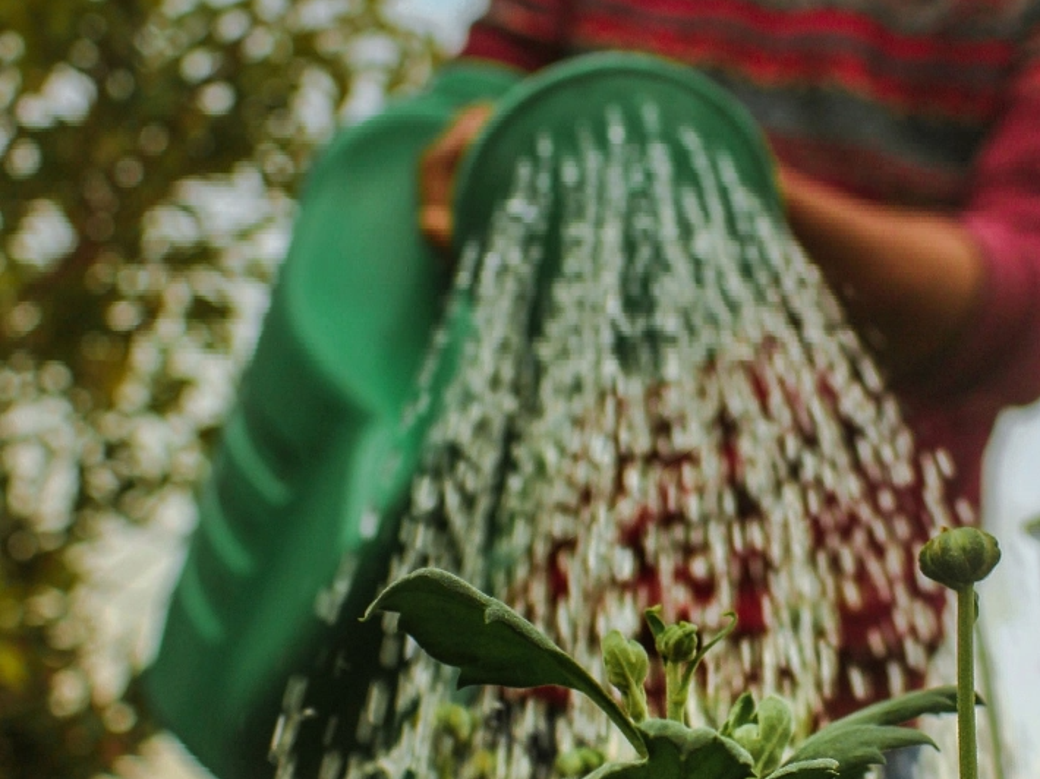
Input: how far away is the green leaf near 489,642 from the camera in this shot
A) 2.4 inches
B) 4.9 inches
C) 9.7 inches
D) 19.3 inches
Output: D
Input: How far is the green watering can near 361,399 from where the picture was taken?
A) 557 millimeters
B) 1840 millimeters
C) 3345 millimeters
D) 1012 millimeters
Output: D
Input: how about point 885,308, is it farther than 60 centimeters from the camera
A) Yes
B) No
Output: A
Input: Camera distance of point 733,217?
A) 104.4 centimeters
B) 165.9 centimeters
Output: A
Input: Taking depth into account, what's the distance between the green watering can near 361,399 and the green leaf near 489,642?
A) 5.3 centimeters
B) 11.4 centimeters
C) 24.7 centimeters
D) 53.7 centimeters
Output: D
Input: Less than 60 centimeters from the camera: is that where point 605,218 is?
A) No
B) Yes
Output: A
